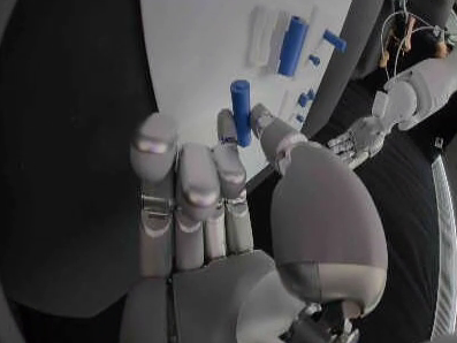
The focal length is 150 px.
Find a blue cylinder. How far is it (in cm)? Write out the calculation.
Position in the image: (292, 43)
Edge pixels: (283, 73), (300, 18)
Size in the image = sqrt((300 - 283)^2 + (73 - 18)^2) = 58 px
Actual size: about 5.9 cm
Distance from the camera = focal length * actual size / size in the image = 150 * 5.9 / 58 = 15.3 cm
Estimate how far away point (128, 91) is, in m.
0.097
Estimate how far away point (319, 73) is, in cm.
31.9
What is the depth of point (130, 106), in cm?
10.5
